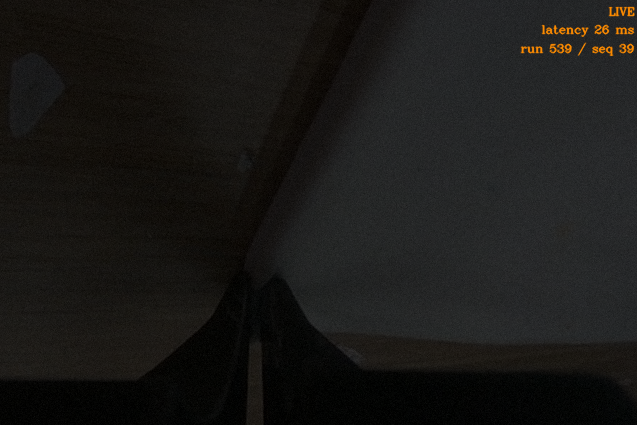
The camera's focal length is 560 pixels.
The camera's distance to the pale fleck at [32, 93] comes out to 0.101 m.
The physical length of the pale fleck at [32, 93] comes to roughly 0.013 m.
